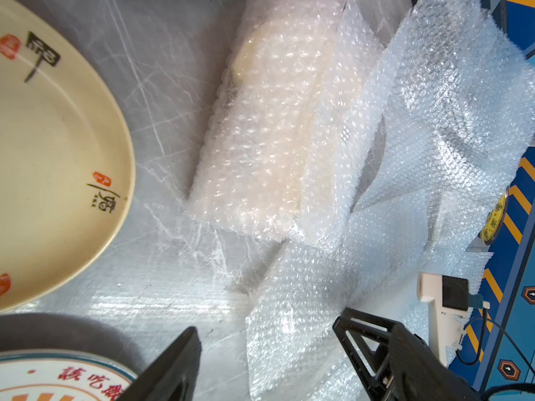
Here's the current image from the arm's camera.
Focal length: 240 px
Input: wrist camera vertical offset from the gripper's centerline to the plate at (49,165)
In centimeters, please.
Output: Up 4.5 centimetres.
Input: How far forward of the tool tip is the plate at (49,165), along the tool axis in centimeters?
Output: 6.8 centimetres.
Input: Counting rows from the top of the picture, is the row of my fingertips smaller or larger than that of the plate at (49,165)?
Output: Larger.
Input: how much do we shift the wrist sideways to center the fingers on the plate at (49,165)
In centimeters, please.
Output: Left 14.0 centimetres.
